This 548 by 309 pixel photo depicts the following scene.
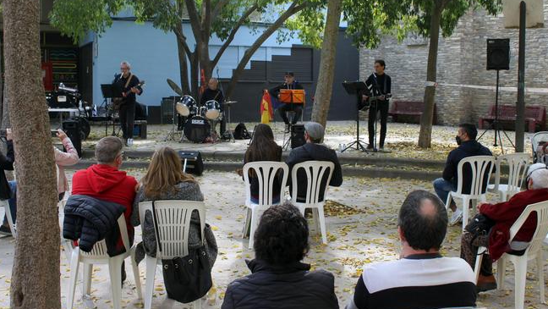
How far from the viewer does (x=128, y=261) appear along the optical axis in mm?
5864

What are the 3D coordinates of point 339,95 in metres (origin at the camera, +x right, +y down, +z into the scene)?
(2.30, -2.08, 23.57)

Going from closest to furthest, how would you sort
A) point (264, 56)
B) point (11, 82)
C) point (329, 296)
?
point (329, 296)
point (11, 82)
point (264, 56)

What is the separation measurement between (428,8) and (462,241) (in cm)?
795

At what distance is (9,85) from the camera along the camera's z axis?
318 centimetres

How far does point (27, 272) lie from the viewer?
3.28 m

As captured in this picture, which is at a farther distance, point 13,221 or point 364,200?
point 364,200

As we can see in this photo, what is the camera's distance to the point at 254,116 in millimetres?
22194

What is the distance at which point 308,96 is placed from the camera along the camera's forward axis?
2280 cm

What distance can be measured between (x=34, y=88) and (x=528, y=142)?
13426 millimetres

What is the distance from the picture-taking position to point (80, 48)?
2300 cm

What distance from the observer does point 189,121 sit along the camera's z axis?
13913 millimetres

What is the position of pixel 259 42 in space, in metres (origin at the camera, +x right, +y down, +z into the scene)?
(-0.38, -2.87, 17.22)

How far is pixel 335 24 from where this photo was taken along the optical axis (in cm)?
918

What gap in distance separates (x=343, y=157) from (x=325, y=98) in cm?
274

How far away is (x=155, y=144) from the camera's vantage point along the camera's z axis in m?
14.0

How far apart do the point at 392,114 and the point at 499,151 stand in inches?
365

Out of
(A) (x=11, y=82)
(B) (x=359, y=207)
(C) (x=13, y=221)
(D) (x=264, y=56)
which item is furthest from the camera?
(D) (x=264, y=56)

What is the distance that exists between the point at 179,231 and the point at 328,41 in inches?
212

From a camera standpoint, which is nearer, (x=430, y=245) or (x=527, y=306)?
(x=430, y=245)

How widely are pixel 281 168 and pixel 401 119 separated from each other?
53.2 ft

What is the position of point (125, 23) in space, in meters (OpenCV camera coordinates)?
(-4.55, -4.02, 20.48)
